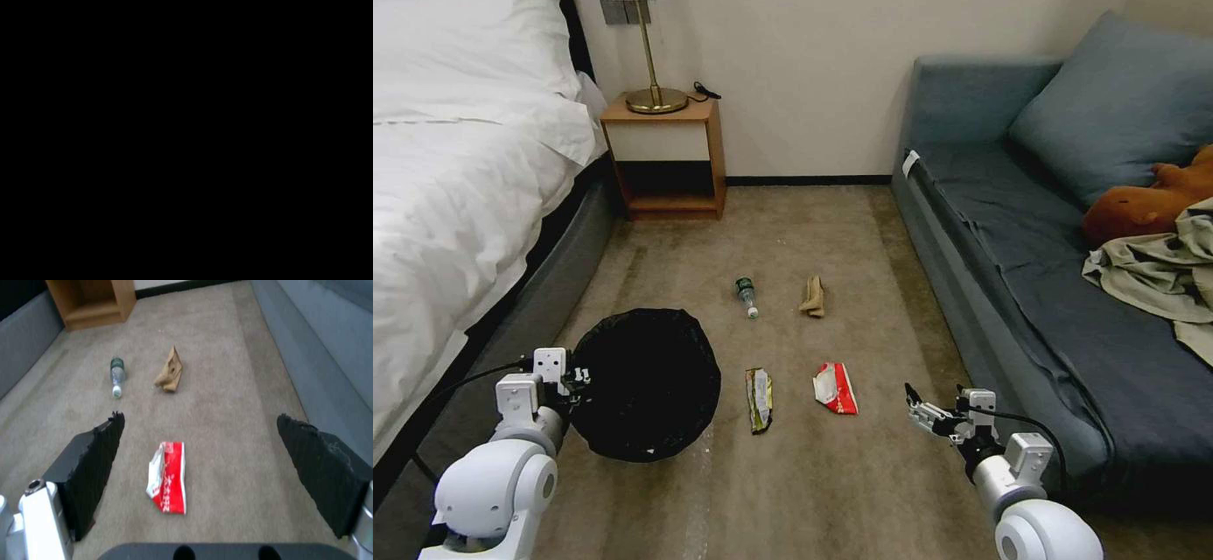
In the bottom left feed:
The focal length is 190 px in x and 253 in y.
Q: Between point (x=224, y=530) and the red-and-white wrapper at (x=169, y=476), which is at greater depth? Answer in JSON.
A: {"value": "red-and-white wrapper at (x=169, y=476)"}
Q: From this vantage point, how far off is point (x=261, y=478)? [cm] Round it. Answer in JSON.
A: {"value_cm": 47}
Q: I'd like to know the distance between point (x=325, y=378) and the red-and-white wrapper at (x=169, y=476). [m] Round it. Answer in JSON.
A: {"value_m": 0.41}
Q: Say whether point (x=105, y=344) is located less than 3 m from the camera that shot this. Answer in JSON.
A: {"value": true}
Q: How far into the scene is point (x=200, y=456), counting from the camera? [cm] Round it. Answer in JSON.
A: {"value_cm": 54}
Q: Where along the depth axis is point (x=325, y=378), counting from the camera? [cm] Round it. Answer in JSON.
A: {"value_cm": 43}
